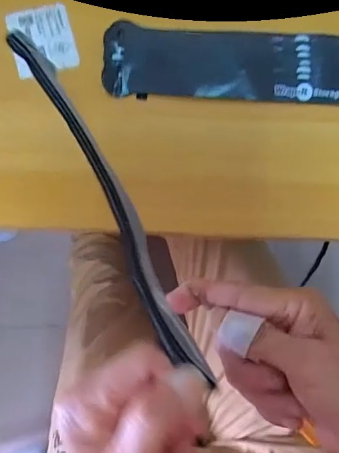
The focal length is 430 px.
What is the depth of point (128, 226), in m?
0.191
